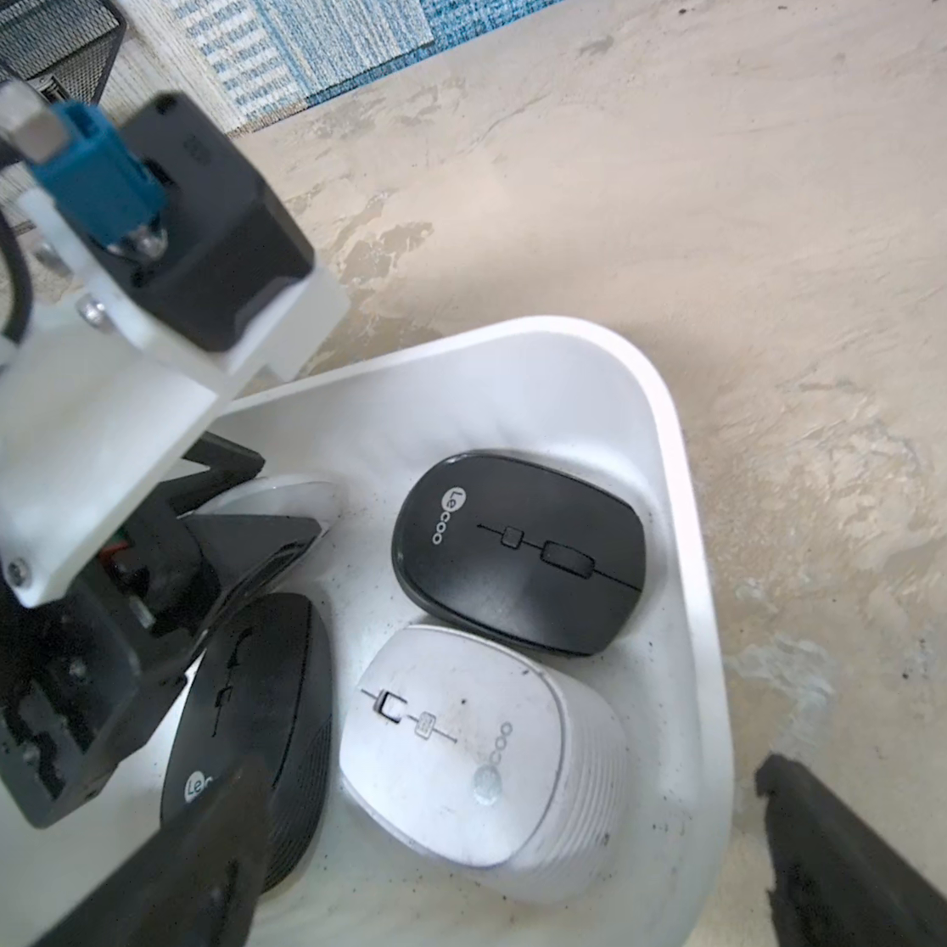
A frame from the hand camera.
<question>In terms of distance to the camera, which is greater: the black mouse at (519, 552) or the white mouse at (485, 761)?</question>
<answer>the black mouse</answer>
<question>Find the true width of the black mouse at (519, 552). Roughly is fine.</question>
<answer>6 centimeters</answer>
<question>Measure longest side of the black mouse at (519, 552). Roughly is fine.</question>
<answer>9 centimeters</answer>
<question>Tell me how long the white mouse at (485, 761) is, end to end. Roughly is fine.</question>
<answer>9 centimeters</answer>
